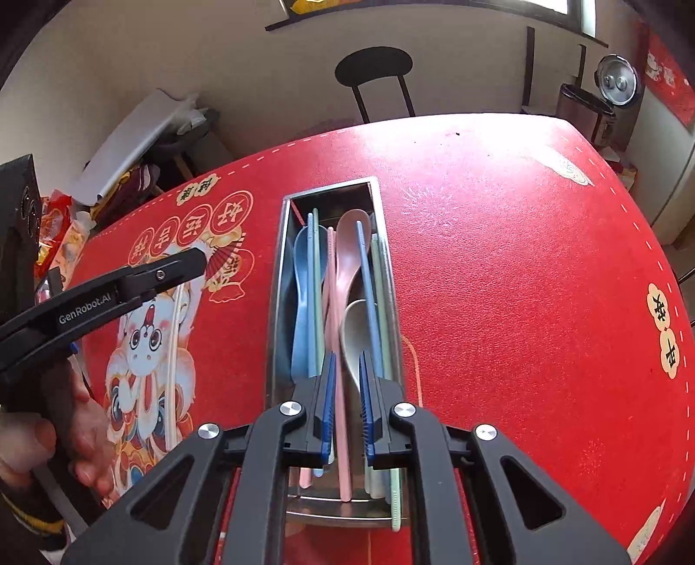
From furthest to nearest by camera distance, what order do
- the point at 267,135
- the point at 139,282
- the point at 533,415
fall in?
the point at 267,135 → the point at 533,415 → the point at 139,282

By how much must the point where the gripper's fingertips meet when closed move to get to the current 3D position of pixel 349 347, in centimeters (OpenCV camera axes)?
(0.2, 0.6, 6.5)

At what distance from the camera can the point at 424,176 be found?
291 millimetres

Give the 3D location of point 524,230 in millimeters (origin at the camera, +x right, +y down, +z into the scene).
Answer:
(186, -61, 229)

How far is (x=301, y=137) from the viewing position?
1059 mm

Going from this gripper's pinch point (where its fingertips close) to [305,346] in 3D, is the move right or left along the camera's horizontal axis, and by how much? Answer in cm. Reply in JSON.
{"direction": "left", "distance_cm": 3.2}

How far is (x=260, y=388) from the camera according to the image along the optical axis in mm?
220

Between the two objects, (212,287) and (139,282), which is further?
(212,287)

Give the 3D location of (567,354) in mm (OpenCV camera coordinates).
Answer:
(191, 56, 167)

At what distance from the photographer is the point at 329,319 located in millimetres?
210

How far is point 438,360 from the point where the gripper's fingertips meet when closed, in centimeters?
10.2

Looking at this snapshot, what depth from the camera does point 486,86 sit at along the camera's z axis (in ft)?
2.65

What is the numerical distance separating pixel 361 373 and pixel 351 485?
4.99 inches

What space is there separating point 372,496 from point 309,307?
0.15 m

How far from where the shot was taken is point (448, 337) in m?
0.20

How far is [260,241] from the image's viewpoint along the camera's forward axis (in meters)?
0.30

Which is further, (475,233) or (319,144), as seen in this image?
(319,144)

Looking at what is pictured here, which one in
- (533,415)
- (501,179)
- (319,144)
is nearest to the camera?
(533,415)

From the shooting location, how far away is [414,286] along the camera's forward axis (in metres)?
0.23

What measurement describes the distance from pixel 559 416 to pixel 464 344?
0.363ft

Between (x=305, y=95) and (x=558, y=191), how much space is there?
1.03 meters

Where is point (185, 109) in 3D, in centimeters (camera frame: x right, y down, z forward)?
(-61.3, -69.0, 71.3)

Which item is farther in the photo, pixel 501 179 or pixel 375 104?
pixel 375 104

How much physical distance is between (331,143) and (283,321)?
297 mm

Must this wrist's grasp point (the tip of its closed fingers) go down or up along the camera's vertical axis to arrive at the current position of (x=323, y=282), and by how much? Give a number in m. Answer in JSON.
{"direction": "up", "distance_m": 0.043}

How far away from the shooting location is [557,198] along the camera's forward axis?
23.5 cm

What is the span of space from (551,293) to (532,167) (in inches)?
7.41
